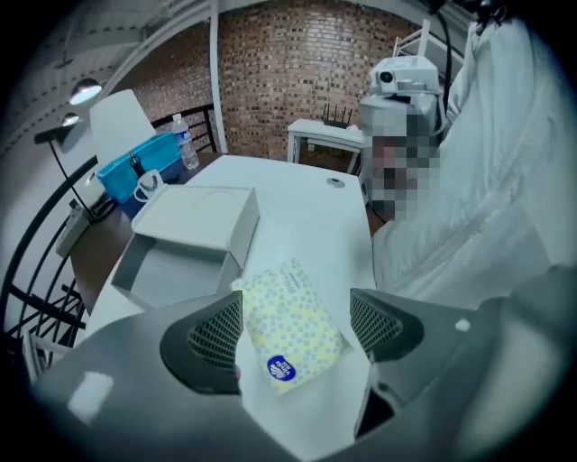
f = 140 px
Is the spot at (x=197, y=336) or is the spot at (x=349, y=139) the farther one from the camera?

My answer is the spot at (x=349, y=139).

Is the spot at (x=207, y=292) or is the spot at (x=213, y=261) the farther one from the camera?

My answer is the spot at (x=213, y=261).

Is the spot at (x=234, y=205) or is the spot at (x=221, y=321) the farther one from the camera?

My answer is the spot at (x=234, y=205).

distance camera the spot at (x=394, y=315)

Its depth is about 45 millimeters.

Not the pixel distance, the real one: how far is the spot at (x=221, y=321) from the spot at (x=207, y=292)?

Best guess: 199 millimeters.

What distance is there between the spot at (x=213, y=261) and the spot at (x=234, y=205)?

It comes to 120 millimeters.

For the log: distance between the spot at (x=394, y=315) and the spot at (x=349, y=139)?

Best guess: 1525 millimeters.

